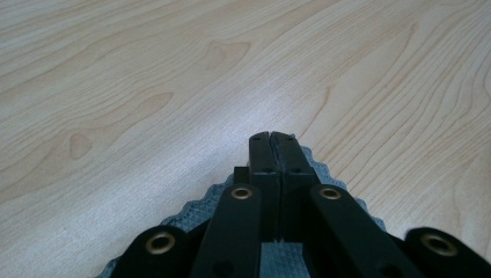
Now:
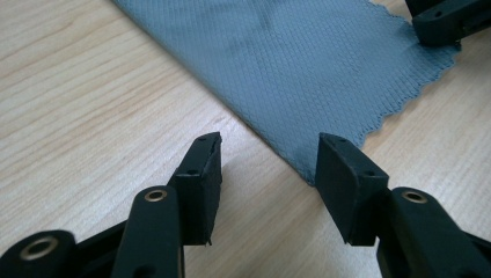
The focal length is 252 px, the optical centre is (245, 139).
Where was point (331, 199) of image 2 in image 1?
on the gripper
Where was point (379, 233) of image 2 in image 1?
on the gripper
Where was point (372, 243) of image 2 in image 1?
on the gripper
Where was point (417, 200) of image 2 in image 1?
on the gripper
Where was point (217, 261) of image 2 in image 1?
out of view
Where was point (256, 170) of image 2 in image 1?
out of view
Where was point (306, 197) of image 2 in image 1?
out of view
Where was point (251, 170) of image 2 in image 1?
out of view
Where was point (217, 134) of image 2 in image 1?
on the gripper
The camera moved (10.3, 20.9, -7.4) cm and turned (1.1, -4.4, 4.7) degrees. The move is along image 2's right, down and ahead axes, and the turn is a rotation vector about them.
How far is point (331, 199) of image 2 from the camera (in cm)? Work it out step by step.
Match in image 1: it moves with the camera, so can't triangulate
Depth ≈ 8.2 cm
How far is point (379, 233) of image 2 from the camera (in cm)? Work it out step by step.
Match in image 1: it moves with the camera, so can't triangulate
Depth ≈ 6.9 cm
